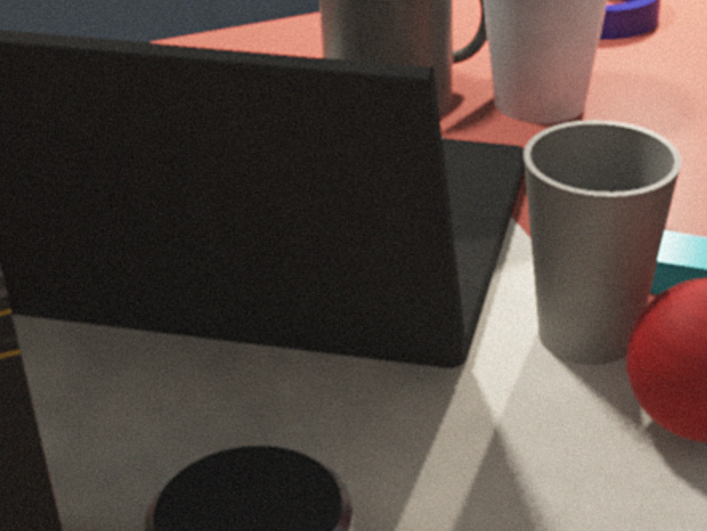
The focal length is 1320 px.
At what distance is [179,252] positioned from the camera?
636mm

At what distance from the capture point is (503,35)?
868mm

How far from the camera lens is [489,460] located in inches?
24.07

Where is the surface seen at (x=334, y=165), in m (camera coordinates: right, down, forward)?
(-0.008, -0.042, 0.551)

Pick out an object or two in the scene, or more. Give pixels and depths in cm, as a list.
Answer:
- block (685, 260): 70.8 cm

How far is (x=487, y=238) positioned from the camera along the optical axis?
0.752 meters

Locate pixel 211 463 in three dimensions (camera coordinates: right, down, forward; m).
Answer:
(-0.061, 0.085, 0.566)

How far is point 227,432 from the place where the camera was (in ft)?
2.087

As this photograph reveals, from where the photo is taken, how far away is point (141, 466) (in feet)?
2.030

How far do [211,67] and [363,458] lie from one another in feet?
0.665

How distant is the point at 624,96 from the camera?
928 millimetres

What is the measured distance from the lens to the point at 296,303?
652 millimetres
